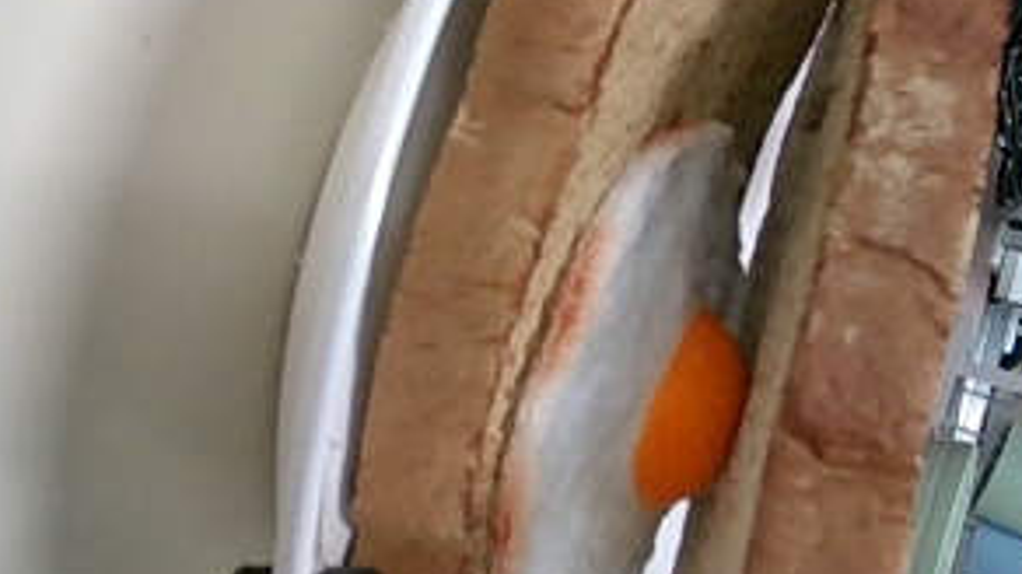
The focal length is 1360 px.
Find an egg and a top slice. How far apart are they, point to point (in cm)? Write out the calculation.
Egg: pixel (656, 400), depth ≈ 20.8 cm
Top slice: pixel (869, 330), depth ≈ 17.8 cm
Gap across the image ≈ 2.7 cm
Depth gap = 20.8 − 17.8 = 3.0 cm
Straight-line distance = √(gap across the image² + depth gap²) = √(2.7² + 3.0²) = 4.0 cm
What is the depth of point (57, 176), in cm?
14.2
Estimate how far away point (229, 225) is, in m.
0.170
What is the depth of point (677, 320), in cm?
21.0
